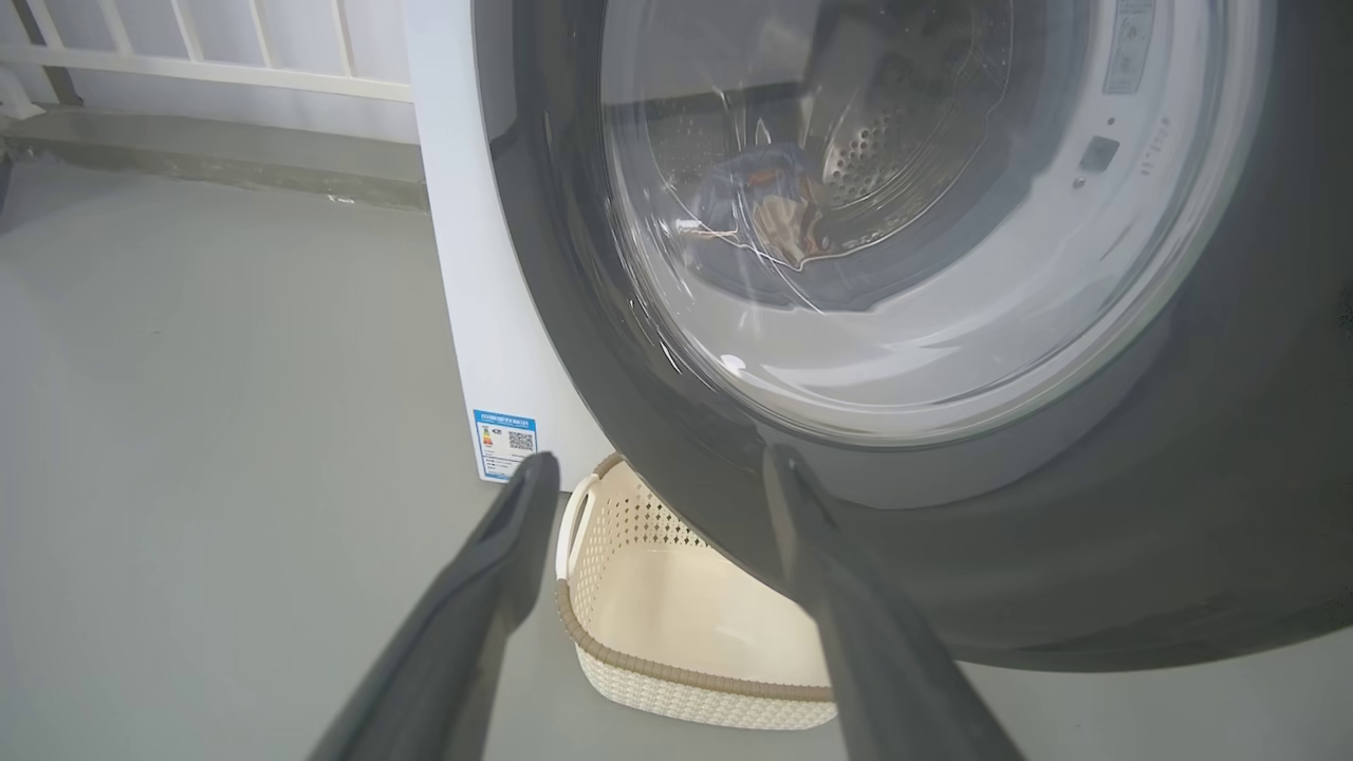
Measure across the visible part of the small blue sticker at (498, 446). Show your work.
Real size ~ 6.6 cm
Edge pixels: (478, 446), (536, 446)
Size in the image = 536 - 478 = 58 px
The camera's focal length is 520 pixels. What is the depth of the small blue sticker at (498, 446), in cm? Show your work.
Depth = focal length * real size / size in the image = 520 * 6.6 / 58 = 59.2 cm
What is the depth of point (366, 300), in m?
0.881
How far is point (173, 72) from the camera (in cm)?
101.7
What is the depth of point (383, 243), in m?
1.027
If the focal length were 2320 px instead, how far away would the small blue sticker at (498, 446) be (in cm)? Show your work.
Depth = focal length * real size / size in the image = 2320 * 6.6 / 58 = 264.0 cm
